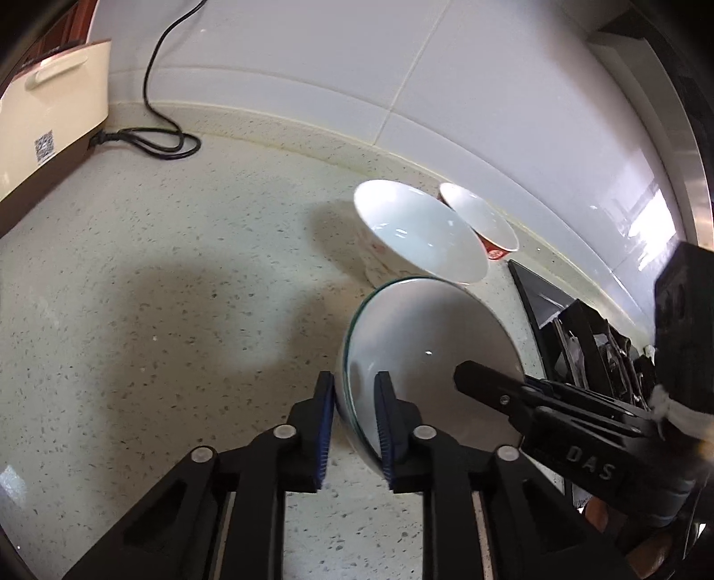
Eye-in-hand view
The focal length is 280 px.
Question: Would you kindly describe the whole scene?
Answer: A black gripper is reaching towards a group of pale bowls on a speckled countertop against a tiled wall. A cream-coloured appliance with a coiled black cord stands at the upper left. Some dark items sit along the right side of the counter.

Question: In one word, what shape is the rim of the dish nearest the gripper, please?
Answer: Round

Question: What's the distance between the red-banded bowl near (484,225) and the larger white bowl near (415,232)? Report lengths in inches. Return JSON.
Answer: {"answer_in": 5.1}

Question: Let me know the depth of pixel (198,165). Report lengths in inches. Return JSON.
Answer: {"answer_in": 9.1}

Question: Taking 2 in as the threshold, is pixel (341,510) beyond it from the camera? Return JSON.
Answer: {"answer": true}

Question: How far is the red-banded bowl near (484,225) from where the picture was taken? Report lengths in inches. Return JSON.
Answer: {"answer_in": 11.6}

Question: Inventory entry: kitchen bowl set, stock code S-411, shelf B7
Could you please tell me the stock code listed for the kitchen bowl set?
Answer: The stock code is S-411.

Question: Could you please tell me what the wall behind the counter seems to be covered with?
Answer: Glossy ceramic tiles

